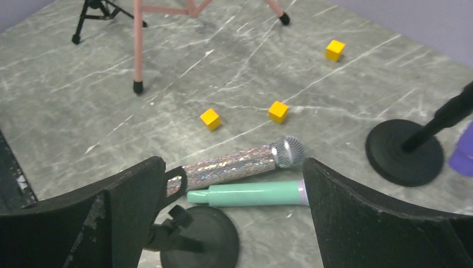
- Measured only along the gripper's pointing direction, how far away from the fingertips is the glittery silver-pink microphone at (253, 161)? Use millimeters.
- 118 millimeters
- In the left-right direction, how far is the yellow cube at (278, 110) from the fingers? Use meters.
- 0.069 meters to the right
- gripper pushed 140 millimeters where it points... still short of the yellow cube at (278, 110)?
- Yes
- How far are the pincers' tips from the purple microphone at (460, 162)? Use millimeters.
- 222 millimeters
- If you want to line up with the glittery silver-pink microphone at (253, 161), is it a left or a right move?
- Right
